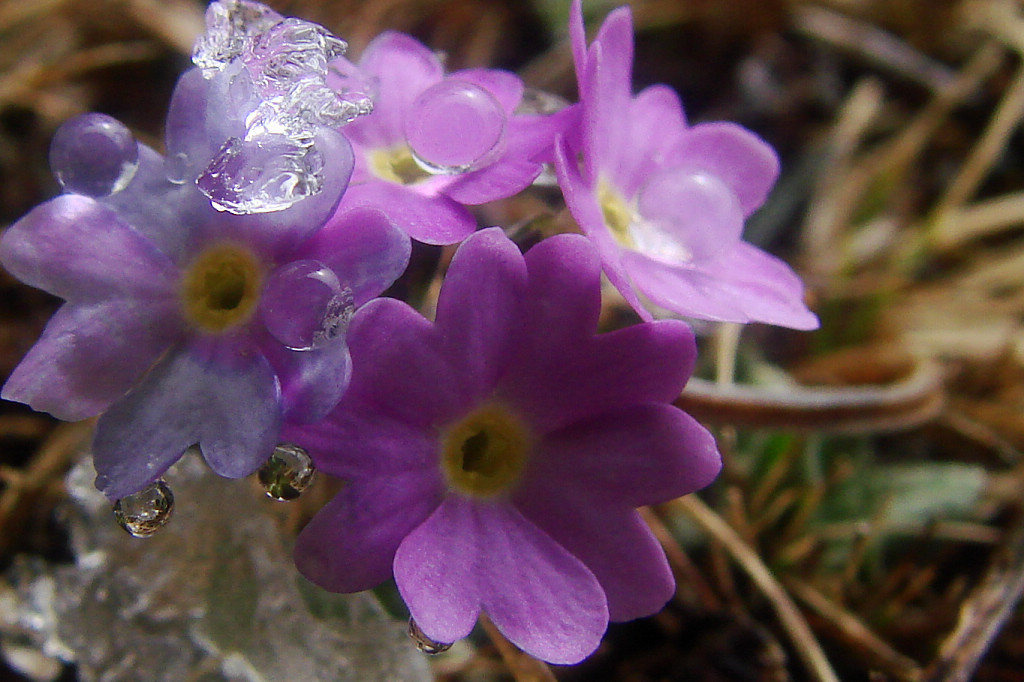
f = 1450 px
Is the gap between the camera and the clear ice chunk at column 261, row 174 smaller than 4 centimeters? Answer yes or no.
no
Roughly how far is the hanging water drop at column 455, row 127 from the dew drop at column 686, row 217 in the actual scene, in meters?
0.012 meters
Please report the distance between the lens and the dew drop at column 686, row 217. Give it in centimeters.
6.2 centimeters
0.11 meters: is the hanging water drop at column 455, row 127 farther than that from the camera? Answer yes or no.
no
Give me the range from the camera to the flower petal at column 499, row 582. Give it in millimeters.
53 millimeters
